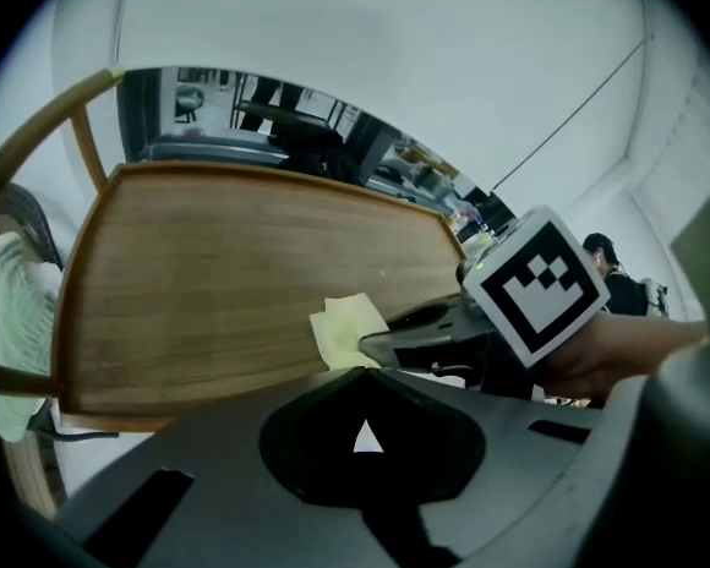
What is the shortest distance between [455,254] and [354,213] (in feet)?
0.887

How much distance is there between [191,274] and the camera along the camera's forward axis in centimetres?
14.4

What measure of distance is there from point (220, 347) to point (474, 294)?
0.191m

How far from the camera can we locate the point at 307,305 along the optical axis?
0.191 meters

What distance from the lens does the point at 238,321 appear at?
5.97 inches

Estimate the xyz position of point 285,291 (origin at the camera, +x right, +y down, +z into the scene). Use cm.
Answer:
(-7.2, 0.8, 18.6)

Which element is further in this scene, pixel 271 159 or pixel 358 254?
pixel 271 159

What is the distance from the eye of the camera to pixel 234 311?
0.503ft

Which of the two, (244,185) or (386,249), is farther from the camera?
(386,249)

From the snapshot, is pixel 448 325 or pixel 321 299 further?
pixel 321 299

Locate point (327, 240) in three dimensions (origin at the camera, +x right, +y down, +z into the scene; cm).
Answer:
(-3.7, -5.8, 24.1)

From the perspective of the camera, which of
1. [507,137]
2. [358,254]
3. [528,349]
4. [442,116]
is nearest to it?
[528,349]

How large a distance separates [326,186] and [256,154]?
0.582 metres

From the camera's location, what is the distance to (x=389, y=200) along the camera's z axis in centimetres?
34.6

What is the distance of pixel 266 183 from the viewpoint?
0.230 metres

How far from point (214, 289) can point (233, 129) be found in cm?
103.4

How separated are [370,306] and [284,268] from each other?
0.102 meters

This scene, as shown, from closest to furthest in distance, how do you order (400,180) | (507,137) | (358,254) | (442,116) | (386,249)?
(358,254) → (386,249) → (442,116) → (507,137) → (400,180)

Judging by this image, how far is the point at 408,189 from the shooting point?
1.124 meters

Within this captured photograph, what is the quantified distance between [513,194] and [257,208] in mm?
1555

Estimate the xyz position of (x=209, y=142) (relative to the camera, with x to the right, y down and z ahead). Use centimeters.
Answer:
(-58.1, -55.6, 51.4)

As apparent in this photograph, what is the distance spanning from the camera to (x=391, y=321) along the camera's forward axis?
0.190 meters

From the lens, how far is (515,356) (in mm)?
80
